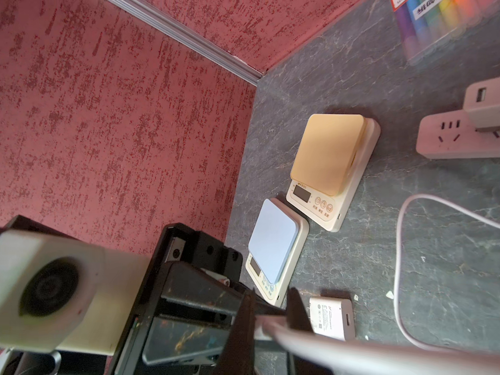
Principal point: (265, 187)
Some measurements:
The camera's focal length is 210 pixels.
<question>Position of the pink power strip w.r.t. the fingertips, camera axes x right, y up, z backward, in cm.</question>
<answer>[19.7, 9.6, -13.0]</answer>
